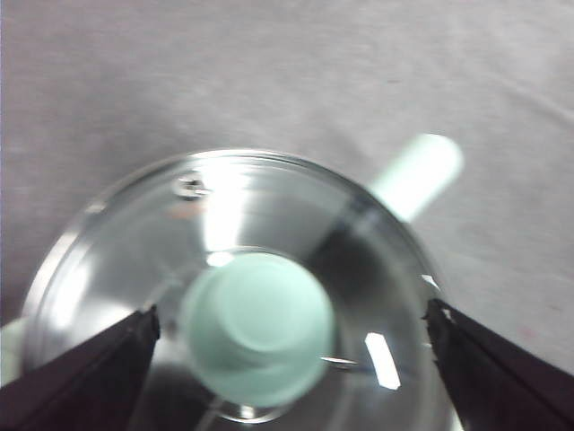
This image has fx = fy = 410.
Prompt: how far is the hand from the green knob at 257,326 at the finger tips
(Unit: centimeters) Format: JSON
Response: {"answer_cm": 1.4}

